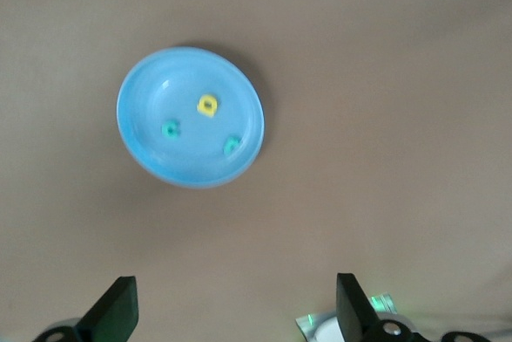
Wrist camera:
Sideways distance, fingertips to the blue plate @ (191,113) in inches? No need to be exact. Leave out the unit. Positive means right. -3
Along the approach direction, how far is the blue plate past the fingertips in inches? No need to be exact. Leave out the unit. 12
